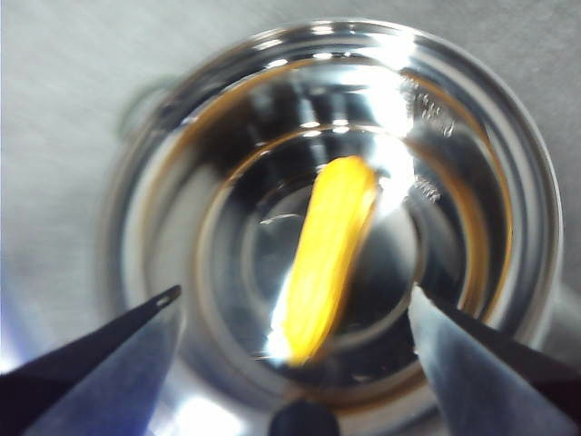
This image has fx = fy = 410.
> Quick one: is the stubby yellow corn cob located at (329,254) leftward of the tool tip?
Nope.
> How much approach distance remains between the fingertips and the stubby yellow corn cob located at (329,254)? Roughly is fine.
10 cm.
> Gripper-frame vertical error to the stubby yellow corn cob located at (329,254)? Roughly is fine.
Down 4 cm.
